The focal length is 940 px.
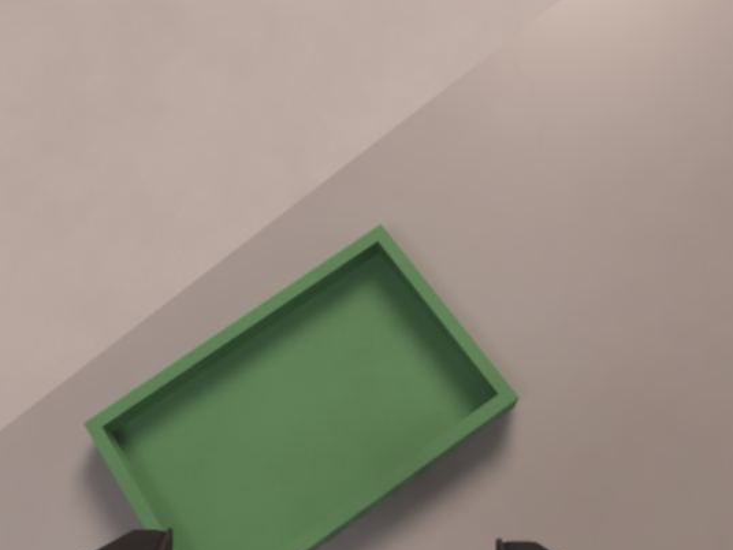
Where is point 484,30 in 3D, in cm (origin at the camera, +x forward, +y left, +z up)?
(29.2, -3.6, 7.6)

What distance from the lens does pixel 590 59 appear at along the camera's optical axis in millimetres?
286

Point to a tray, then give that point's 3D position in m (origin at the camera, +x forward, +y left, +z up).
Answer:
(298, 419), at (0.247, 0.018, -0.038)

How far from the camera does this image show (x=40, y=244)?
273 millimetres

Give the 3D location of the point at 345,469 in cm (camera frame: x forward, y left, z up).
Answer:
(24.2, 0.6, -5.0)

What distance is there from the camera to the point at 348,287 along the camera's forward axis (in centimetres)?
26.0

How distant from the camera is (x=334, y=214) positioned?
0.891 feet

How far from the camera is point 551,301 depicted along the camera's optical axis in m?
0.26

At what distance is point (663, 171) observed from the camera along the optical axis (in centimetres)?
27.2

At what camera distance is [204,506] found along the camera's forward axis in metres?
0.24

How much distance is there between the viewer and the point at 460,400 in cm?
24.7

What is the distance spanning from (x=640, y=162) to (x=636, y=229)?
0.02m
